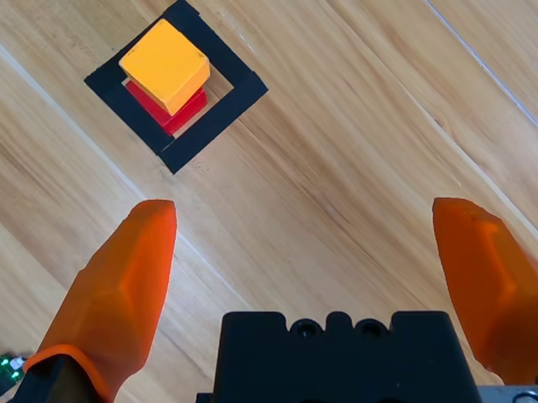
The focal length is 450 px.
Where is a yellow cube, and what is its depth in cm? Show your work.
Pixel: (165, 63)
Edges: (140, 40), (195, 92)
Size in the image = sqrt((195 - 140)**2 + (92 - 40)**2) = 76 px
Actual size ~ 4.6 cm
Distance from the camera = focal length * actual size / size in the image = 450 * 4.6 / 76 = 27.2 cm
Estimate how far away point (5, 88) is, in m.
0.340
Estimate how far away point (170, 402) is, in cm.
34.3
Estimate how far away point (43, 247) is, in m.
0.338
